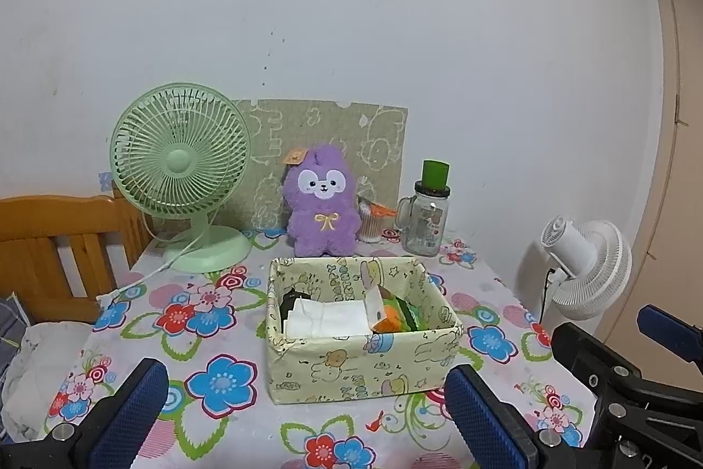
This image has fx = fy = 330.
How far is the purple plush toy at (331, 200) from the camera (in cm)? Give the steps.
True span: about 12.8 cm
Edge pixels: (289, 205), (355, 198)
Span in pixels = sqrt((355 - 289)^2 + (205 - 198)^2) = 66 px
Distance from the camera = focal length * true span / span in pixels = 330 * 12.8 / 66 = 64.0 cm
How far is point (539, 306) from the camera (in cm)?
74.5
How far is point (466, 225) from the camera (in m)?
0.775
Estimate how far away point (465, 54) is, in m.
0.563
